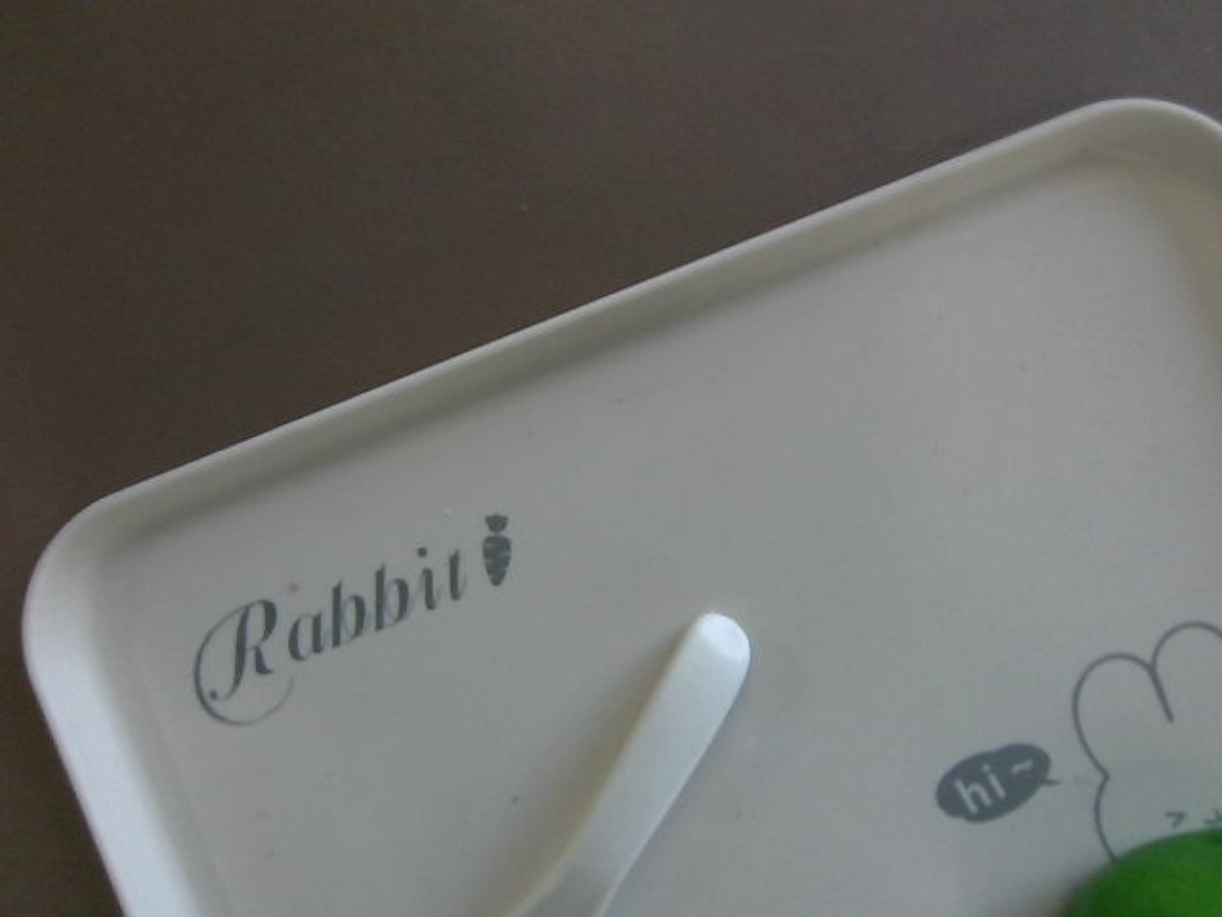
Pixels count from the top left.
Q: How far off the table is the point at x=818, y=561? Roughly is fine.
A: 0 millimetres
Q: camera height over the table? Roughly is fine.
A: 216 millimetres
